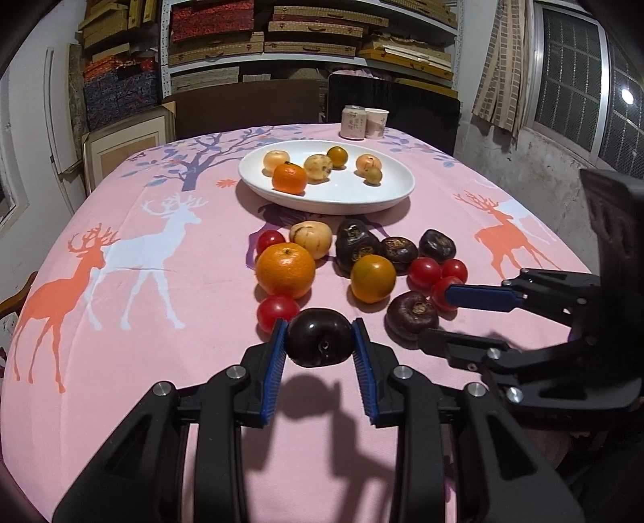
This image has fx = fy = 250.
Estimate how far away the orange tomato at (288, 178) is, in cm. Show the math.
Physical size ≈ 4.4 cm
Edges: (273, 173), (306, 184)
Size in the image = √((306 − 273)² + (184 − 173)²) = 35 px
Distance = focal length × physical size / size in the image = 250 × 4.4 / 35 = 31.4 cm
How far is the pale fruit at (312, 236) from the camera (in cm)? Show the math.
Physical size ≈ 3.8 cm
Edges: (296, 224), (329, 248)
Size in the image = √((329 − 296)² + (248 − 224)²) = 41 px
Distance = focal length × physical size / size in the image = 250 × 3.8 / 41 = 23.2 cm
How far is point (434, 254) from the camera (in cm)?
23.6
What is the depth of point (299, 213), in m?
0.29
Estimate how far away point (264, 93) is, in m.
1.12
